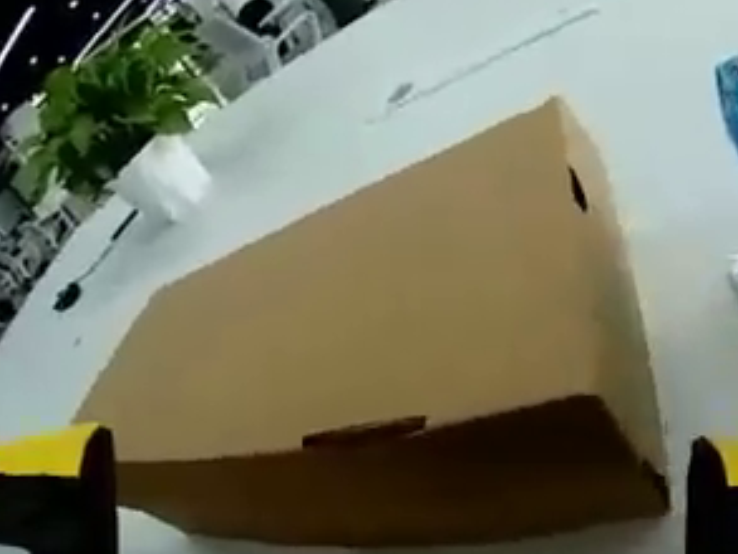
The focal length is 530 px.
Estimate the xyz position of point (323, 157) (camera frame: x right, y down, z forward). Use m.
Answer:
(-0.055, -0.143, 0.628)

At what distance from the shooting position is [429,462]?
0.454 feet

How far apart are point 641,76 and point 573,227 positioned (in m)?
0.274

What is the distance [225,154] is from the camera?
0.996m

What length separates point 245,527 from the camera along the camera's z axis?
0.249 m

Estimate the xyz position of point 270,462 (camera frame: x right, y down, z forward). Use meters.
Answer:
(-0.031, 0.059, 0.160)

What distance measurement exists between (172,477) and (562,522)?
0.508ft

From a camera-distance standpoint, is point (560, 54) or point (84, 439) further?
point (560, 54)

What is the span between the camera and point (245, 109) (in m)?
1.179

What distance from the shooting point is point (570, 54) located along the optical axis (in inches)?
16.72

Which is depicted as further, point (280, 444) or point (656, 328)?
point (656, 328)

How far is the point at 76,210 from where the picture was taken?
5.660 metres

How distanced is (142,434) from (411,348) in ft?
0.457

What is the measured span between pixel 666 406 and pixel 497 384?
0.118 meters

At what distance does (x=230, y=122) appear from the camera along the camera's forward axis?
4.000 feet

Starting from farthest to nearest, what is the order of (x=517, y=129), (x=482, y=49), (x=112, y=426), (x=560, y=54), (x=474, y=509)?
(x=482, y=49), (x=560, y=54), (x=112, y=426), (x=517, y=129), (x=474, y=509)

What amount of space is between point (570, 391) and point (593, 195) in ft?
0.331

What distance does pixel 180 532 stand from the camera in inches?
12.73

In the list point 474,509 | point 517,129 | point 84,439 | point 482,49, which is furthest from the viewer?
point 482,49

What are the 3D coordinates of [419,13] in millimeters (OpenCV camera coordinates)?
(87, -456, 842)

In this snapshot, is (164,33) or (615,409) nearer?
(615,409)

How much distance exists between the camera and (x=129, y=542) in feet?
1.140

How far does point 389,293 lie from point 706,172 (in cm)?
20.0
